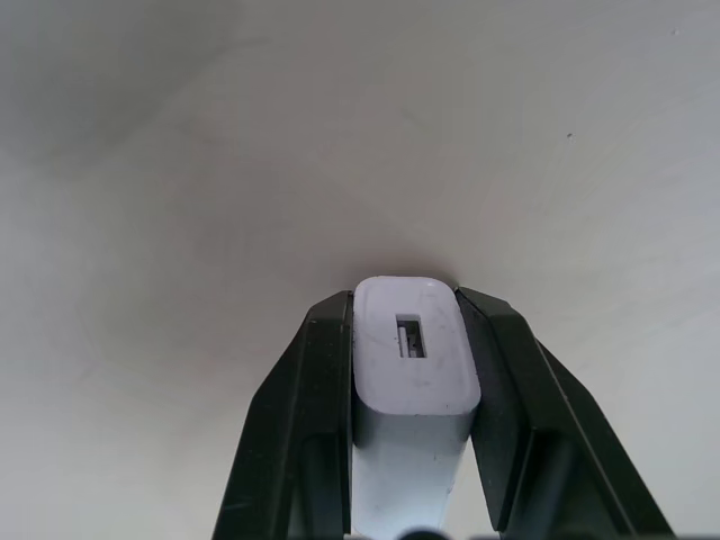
Give me the depth of the surface at 563,276. Use a full sentence.
The estimated depth of the surface at 563,276 from the camera is 10.0 cm.
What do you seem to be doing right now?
Gripping a small white device
Find the distance between the white charger near 413,360 and the camera. Use a full sentence.
In camera coordinates, the white charger near 413,360 has a depth of 8.0 cm.
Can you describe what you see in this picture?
A white, rounded block-like object with a small rectangular slot in its end is between two black gripper fingers, above a plain pale surface.
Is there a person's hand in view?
No, none is visible.
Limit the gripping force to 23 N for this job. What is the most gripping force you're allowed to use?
23 N
